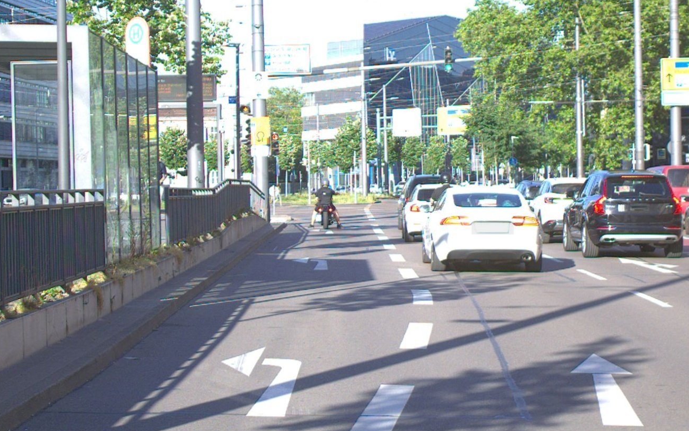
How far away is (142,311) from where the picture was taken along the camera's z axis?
62.0ft

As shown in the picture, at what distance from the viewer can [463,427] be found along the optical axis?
1136 cm

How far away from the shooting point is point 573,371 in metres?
14.8

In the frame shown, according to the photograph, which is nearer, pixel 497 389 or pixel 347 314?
pixel 497 389

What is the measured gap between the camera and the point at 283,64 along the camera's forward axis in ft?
217

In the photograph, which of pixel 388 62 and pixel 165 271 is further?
pixel 388 62

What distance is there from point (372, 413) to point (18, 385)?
243cm

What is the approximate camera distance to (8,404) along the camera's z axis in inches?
444

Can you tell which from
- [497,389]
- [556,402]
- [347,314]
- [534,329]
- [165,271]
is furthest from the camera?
[165,271]

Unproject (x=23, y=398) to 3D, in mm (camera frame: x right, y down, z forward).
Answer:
(-2063, 1166, 11566)

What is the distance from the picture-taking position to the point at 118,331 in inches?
656

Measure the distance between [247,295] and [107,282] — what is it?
18.7ft

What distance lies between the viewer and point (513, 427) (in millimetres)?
11423

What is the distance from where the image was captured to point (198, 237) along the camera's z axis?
28866 millimetres

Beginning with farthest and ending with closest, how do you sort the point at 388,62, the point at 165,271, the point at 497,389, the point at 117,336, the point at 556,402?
the point at 388,62 → the point at 165,271 → the point at 117,336 → the point at 497,389 → the point at 556,402

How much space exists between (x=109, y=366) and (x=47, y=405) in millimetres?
2356

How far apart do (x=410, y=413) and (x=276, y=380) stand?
2237 mm

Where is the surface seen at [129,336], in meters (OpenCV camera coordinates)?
(-1.92, 1.07, 16.05)

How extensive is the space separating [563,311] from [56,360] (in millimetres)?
8866

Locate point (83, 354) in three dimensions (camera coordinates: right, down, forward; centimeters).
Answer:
(-209, 111, 1441)

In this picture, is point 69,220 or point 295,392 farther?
point 69,220

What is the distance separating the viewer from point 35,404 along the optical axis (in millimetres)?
11375

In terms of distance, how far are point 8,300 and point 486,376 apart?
387 cm
